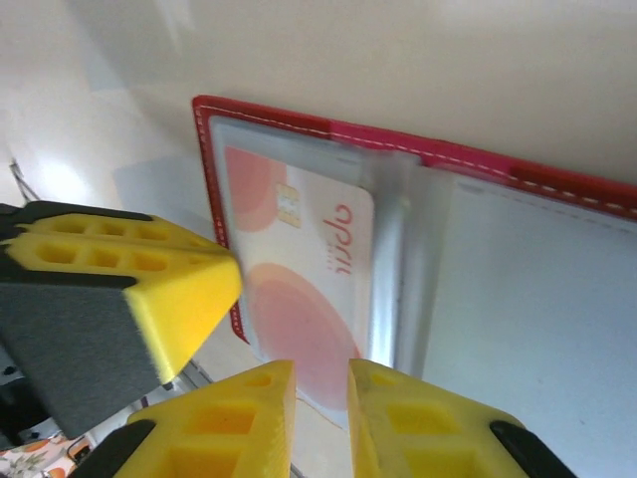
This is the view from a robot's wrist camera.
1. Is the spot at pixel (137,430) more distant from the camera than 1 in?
yes
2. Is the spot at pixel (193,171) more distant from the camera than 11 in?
no
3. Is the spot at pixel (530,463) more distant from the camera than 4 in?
no
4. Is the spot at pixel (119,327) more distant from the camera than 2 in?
yes
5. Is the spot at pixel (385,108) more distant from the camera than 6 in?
no
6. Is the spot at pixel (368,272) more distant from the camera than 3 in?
yes
